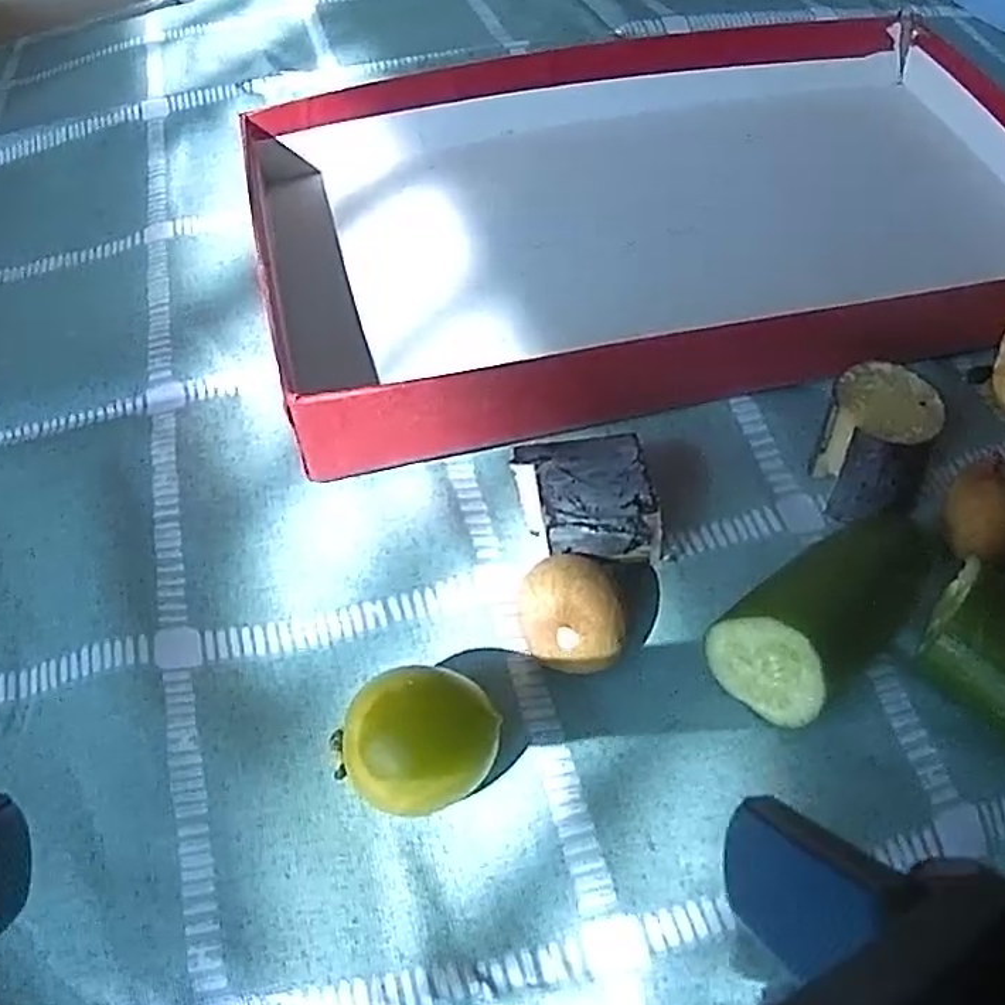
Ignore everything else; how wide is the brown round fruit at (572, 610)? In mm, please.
26 mm.
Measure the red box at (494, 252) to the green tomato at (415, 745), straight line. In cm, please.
20.8 cm.
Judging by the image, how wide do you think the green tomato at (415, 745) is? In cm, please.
3.5 cm.
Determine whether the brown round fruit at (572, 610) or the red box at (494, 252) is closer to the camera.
The brown round fruit.
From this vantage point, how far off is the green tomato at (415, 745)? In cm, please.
23.0 cm.
